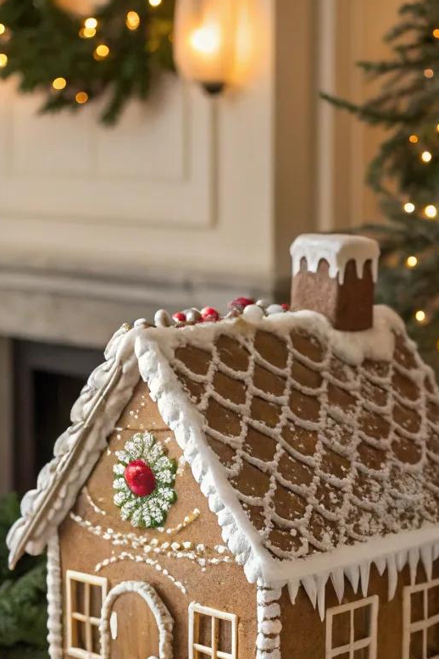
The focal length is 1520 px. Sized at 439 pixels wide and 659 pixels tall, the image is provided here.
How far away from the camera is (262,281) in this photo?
435 cm

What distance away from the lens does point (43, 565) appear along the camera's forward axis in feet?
8.81

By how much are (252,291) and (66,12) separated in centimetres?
122

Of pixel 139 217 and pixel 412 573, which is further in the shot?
pixel 139 217

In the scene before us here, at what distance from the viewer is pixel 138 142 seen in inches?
190

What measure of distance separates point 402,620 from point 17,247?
3.30 m

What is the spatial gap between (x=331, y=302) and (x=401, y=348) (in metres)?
0.18

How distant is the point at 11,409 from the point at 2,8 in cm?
145

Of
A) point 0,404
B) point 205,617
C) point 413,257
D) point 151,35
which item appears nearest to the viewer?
point 205,617

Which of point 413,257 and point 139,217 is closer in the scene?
point 413,257

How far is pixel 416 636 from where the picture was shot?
7.67 ft

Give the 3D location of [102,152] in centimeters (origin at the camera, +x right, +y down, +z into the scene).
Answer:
(-38, -57, 496)

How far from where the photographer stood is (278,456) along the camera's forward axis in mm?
2138

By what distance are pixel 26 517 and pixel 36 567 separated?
0.40 metres

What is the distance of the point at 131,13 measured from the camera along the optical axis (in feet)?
15.5

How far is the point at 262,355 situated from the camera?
7.42ft

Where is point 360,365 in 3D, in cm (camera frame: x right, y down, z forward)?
(22, 6, 240)

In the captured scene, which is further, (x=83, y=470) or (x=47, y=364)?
(x=47, y=364)

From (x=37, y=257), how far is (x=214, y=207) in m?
0.82

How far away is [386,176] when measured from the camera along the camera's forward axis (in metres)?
3.86

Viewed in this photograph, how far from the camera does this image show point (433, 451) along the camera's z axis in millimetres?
2413

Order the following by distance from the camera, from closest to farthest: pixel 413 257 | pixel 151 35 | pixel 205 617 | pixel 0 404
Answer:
pixel 205 617 < pixel 413 257 < pixel 151 35 < pixel 0 404

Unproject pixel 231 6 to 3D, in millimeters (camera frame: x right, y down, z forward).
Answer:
(36, -940, 4442)
